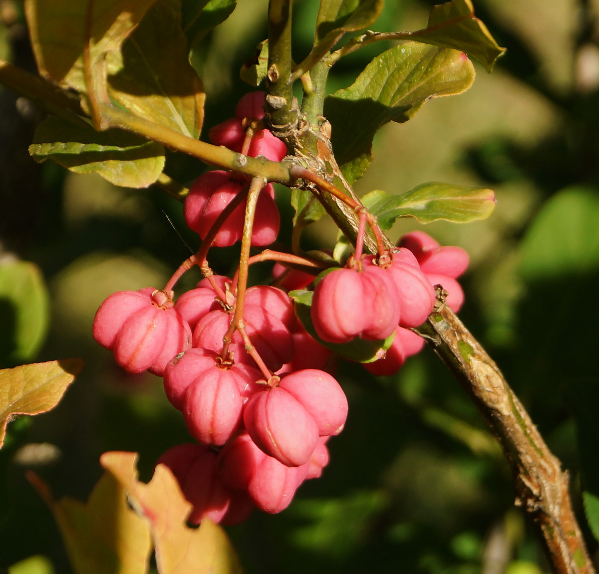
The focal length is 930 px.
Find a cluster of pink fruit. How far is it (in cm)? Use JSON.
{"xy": [266, 353], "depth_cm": 12.6}
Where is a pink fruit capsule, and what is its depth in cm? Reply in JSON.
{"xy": [281, 426], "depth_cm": 11.4}
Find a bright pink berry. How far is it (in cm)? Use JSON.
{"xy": [218, 199], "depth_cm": 12.6}
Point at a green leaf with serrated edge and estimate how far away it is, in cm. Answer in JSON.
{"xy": [391, 97], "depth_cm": 13.5}
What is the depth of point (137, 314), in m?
0.126
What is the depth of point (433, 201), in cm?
13.3
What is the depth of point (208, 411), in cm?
11.7
